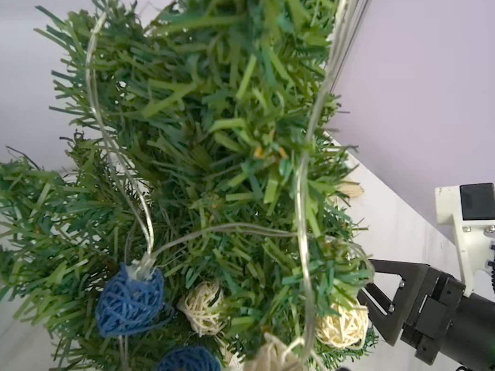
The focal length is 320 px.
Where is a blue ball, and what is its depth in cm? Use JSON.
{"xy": [131, 303], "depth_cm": 12.6}
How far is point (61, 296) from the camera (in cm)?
13.8
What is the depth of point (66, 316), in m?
0.139
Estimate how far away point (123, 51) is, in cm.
11.6
